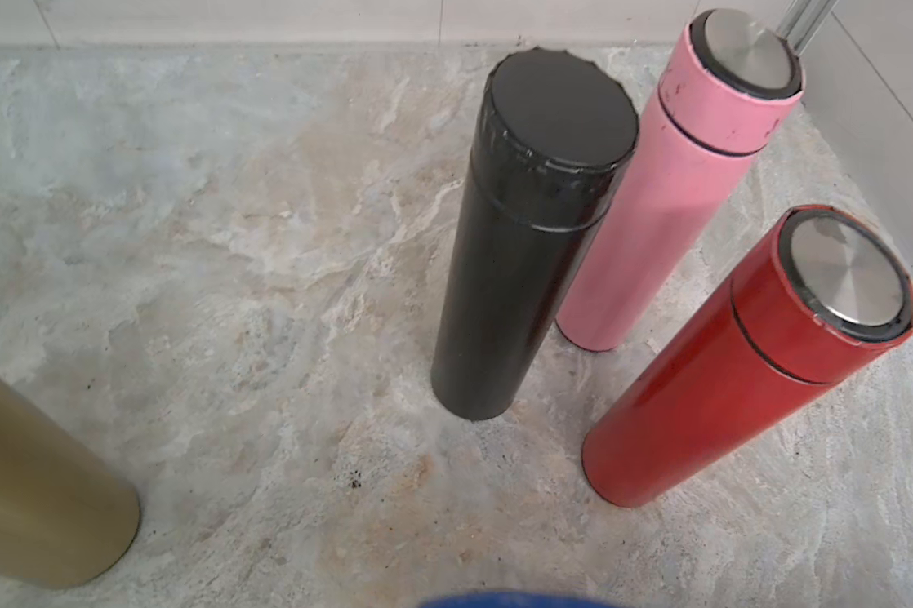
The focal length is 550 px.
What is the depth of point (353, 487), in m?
0.348
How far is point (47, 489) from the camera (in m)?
0.229
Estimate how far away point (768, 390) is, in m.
0.232
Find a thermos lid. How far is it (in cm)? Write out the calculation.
Pixel: (558, 116)
Edges: (518, 218), (582, 59)
Apparent size = sqrt((582 - 518)**2 + (218 - 59)**2) = 171 px
True size ~ 6.6 cm
Distance from the camera = focal length * true size / apparent size = 550 * 6.6 / 171 = 21.2 cm
